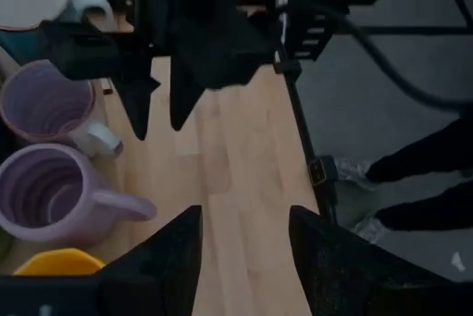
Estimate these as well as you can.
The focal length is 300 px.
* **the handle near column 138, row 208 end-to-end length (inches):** 2.4
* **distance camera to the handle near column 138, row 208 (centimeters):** 27.6
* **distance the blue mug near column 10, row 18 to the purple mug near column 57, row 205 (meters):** 0.194
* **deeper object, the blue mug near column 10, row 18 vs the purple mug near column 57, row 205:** purple mug
